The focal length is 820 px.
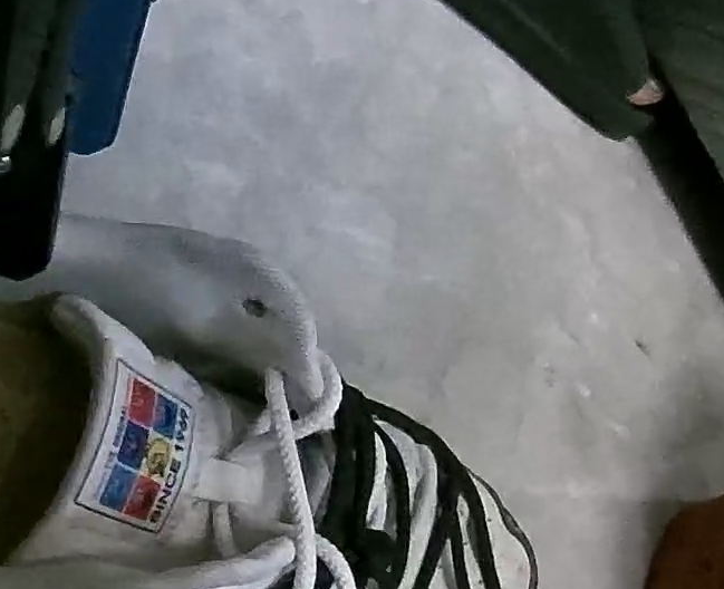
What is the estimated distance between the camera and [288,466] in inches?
7.13

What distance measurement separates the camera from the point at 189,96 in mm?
327

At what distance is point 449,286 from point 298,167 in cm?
8.9

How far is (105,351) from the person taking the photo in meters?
0.170

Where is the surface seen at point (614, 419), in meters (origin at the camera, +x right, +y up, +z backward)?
(0.139, -0.063, -0.442)

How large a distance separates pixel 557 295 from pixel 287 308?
281 millimetres

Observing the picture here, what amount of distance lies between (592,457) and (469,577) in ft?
0.596

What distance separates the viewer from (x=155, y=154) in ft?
1.008

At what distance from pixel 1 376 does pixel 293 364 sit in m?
0.070

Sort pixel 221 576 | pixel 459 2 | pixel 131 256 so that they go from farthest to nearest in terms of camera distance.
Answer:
pixel 459 2 → pixel 131 256 → pixel 221 576

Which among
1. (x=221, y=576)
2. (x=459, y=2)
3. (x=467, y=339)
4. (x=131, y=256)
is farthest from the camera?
(x=459, y=2)

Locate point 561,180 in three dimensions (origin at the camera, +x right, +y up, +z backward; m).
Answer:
(0.116, 0.071, -0.478)

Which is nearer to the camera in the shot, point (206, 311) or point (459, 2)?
point (206, 311)

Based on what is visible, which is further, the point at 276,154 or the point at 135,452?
the point at 276,154

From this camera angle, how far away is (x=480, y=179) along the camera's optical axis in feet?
1.399

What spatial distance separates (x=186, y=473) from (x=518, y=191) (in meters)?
0.303

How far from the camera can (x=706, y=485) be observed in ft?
1.624

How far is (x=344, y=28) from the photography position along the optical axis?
1.312ft

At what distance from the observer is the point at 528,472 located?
382 millimetres

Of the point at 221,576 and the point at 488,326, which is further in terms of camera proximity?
the point at 488,326

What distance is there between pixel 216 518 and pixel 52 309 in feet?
0.207

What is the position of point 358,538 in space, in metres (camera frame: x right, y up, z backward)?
(0.000, -0.059, -0.196)

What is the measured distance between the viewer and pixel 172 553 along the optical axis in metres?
0.184
